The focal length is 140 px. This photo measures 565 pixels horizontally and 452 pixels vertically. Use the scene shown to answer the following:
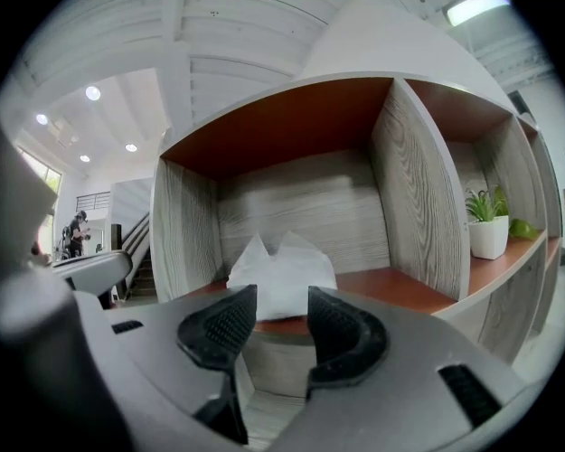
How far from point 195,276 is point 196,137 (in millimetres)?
203

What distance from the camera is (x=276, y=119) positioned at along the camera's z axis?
0.428 ft

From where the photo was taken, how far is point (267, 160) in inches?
8.67

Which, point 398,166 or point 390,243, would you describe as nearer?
point 398,166

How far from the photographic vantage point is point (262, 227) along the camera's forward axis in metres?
0.24

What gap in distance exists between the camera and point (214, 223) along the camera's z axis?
0.25m

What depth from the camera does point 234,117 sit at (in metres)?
0.12

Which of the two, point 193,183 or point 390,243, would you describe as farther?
point 193,183

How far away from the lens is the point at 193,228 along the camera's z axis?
0.20m

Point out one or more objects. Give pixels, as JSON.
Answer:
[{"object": "pack", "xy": [282, 269]}]

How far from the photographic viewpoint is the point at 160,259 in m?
0.14

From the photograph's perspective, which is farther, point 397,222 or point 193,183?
point 193,183

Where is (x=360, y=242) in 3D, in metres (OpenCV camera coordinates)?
(0.119, 0.026, 0.192)

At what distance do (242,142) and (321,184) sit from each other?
136 millimetres

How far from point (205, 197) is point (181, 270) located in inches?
5.43

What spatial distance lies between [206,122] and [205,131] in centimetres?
1.2

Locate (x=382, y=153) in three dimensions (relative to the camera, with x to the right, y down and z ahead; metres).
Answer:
(0.133, -0.095, 0.143)

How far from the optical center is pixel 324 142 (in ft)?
0.60
